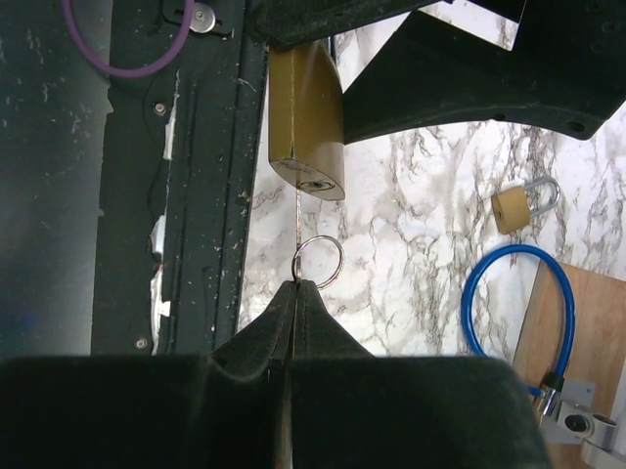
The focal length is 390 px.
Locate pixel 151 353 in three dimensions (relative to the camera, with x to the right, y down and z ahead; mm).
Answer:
(-173, 123, 403)

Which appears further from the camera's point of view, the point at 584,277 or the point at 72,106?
the point at 584,277

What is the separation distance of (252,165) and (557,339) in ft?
1.670

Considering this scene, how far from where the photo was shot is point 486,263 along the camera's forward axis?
52.1cm

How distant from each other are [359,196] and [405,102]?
11.48 inches

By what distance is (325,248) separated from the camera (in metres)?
0.455

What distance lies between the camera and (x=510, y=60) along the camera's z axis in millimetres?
163

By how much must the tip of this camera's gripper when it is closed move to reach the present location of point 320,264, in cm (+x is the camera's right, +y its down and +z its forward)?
(1.2, 1.3, 30.6)

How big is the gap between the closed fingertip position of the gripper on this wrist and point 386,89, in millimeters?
99

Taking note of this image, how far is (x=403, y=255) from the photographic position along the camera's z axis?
489 mm

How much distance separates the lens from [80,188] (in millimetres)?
370

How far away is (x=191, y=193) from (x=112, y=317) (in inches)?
5.85

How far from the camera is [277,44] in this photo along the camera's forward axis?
4.66 inches

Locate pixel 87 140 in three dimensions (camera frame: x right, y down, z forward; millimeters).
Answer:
(-221, -93, 368)

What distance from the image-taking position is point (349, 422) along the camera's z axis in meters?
0.030

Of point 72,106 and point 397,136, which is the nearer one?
point 72,106

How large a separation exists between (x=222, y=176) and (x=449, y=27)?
0.955 ft

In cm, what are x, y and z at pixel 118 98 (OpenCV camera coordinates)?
(-19.3, -13.6, 37.3)

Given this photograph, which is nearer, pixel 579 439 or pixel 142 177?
pixel 142 177

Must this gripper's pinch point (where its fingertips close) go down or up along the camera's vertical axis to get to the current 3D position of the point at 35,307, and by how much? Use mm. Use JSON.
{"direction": "down", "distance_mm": 49}

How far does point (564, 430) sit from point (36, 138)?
78.1 centimetres

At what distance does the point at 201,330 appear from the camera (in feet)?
1.379

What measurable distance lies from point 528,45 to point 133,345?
0.415 m

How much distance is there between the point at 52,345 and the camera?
14.73 inches

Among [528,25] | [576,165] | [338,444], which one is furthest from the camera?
[576,165]

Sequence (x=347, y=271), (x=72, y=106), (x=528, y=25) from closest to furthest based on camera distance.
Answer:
1. (x=528, y=25)
2. (x=72, y=106)
3. (x=347, y=271)

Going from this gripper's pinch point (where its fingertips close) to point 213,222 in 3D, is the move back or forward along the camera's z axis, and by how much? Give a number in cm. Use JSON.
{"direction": "forward", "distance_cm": 26.6}
